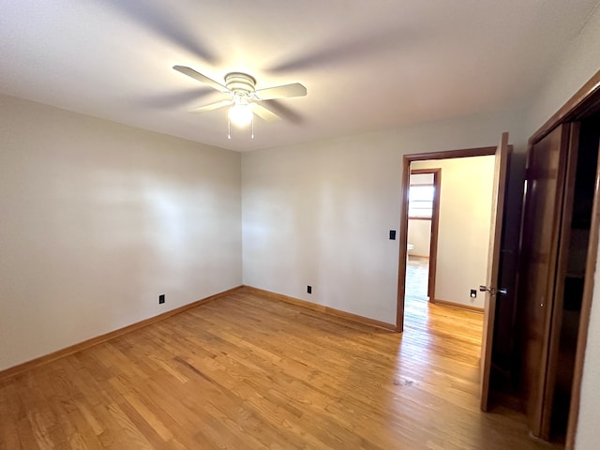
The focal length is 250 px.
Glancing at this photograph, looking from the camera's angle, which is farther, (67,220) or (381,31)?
(67,220)

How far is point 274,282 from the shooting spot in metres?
3.87

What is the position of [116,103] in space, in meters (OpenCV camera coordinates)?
(-1.56, -1.03, 2.09)

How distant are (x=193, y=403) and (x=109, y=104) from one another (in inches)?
99.0

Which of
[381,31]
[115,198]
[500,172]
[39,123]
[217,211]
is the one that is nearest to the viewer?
[381,31]

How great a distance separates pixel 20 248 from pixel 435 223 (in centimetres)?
462

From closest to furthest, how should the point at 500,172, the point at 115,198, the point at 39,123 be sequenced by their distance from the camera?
the point at 500,172 → the point at 39,123 → the point at 115,198

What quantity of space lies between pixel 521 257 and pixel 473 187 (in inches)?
66.5

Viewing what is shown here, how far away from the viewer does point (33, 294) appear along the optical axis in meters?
2.15

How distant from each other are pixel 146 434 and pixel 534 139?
10.8 ft

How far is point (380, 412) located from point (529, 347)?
3.81 ft

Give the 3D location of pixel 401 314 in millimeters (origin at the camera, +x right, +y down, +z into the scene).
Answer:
(1162, 1023, 2816)

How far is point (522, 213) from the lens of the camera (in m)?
1.99

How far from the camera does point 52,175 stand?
2209mm

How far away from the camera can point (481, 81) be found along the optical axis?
1667mm

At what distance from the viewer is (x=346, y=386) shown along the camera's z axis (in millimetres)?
1986

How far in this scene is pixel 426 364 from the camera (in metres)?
2.27

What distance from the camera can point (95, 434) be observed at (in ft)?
5.13

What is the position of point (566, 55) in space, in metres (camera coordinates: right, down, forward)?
(1.44, -0.91, 1.33)

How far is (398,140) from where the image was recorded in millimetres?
2701

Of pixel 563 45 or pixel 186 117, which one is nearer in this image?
pixel 563 45

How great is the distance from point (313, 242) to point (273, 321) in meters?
1.15
